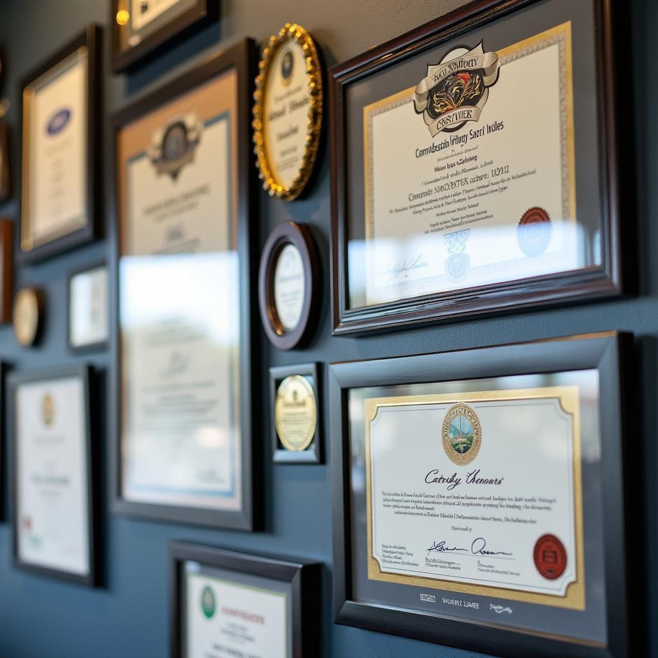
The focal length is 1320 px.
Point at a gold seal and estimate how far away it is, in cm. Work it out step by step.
Position in the image: (295, 412)
Edges: (295, 374), (296, 451)
Span in the image = √((296 - 295)² + (451 - 374)²) = 77 px
Real span ≈ 9.6 cm
Depth = focal length × real span / span in the image = 1320 × 9.6 / 77 = 164.6 cm
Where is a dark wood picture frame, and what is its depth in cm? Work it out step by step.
Position in the image: (247, 299)
Edges: (194, 522), (214, 55)
Span in the image = √((214 - 194)² + (522 - 55)²) = 467 px
Real span ≈ 62.4 cm
Depth = focal length × real span / span in the image = 1320 × 62.4 / 467 = 176.4 cm
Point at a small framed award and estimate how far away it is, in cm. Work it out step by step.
Position in the image: (61, 149)
Edges: (49, 256), (90, 25)
Span in the image = √((90 - 49)² + (256 - 25)²) = 235 px
Real span ≈ 39.2 cm
Depth = focal length × real span / span in the image = 1320 × 39.2 / 235 = 220.2 cm
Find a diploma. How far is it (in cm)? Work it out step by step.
Position in the image: (478, 493)
Edges: (367, 440), (581, 543)
Span in the image = √((581 - 367)² + (543 - 440)²) = 237 px
Real span ≈ 25.4 cm
Depth = focal length × real span / span in the image = 1320 × 25.4 / 237 = 141.5 cm
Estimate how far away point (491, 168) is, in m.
1.43
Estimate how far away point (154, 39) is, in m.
1.93
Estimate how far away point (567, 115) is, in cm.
136.6
